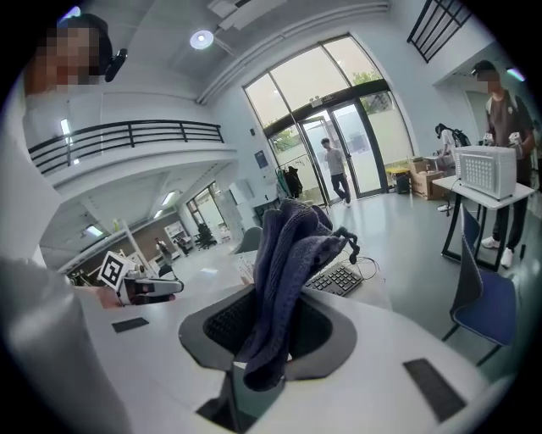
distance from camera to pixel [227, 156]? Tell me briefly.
Pixel [227, 156] appears at a camera distance of 3.22 m.
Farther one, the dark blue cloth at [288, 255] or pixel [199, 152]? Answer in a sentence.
Measured from the camera, the farther of the dark blue cloth at [288, 255] and pixel [199, 152] is pixel [199, 152].
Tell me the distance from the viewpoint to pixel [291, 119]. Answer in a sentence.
Seen from the camera, pixel [291, 119] lies at a depth of 2.81 m.
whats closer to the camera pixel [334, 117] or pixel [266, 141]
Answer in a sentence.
When pixel [334, 117] and pixel [266, 141] are compared by distance to the camera, the closer is pixel [334, 117].
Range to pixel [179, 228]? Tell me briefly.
Pixel [179, 228] lies at roughly 4.95 m from the camera.
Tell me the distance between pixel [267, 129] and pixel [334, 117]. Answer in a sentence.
In the real scene, pixel [267, 129] and pixel [334, 117] are separated by 1.80 m, point to point.
